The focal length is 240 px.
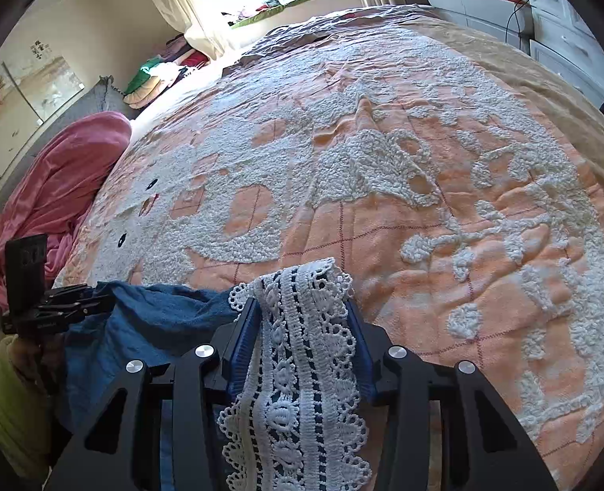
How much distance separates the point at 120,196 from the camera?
0.428 m

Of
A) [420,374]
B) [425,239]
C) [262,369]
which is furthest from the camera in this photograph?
[425,239]

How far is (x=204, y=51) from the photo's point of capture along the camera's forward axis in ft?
5.575

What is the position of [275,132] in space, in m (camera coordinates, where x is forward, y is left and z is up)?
(0.255, 0.030, 0.130)

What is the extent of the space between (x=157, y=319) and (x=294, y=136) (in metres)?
0.211

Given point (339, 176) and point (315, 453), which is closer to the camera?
point (315, 453)

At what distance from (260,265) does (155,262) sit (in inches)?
5.36

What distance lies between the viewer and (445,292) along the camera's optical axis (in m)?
0.105

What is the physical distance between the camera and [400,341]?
10.2 cm

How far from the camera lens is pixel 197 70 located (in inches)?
58.34

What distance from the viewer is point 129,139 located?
83.8 cm

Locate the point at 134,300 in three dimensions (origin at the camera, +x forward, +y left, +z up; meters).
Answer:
(0.172, 0.147, -0.048)

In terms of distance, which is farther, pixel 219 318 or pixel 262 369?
pixel 219 318

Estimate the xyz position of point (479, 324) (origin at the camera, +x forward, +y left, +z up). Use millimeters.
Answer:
(88, -85, -37)

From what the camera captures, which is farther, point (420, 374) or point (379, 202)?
point (379, 202)

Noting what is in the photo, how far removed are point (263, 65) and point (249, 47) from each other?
0.904m

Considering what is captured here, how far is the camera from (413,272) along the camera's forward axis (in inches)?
4.63

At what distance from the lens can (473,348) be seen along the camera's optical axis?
0.083 m

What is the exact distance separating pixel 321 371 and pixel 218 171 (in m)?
0.240

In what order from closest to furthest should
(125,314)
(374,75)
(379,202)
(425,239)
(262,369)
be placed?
(262,369) → (425,239) → (379,202) → (125,314) → (374,75)

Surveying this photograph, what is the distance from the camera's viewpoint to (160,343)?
14.3 centimetres

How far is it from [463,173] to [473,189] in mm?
15

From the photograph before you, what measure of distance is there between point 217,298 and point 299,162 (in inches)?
5.24
